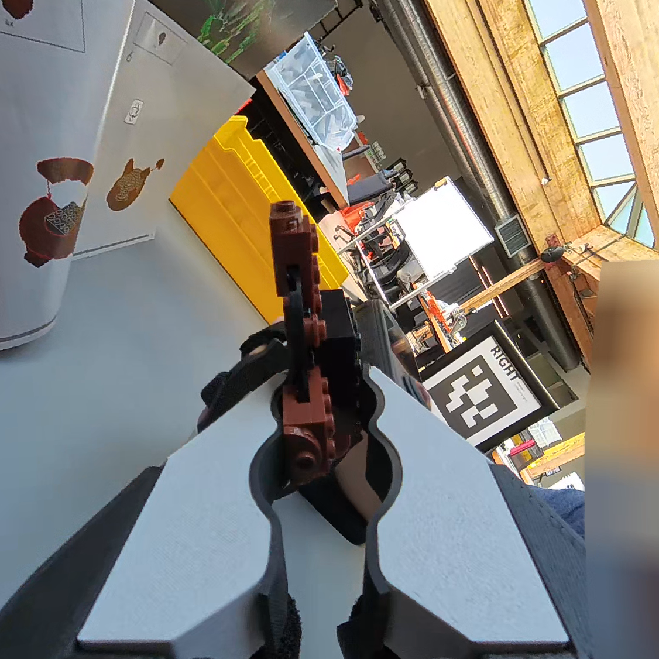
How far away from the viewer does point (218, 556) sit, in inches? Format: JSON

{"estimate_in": 2.8}

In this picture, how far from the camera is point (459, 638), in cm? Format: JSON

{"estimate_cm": 5.7}

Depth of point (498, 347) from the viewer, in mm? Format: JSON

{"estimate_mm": 1085}

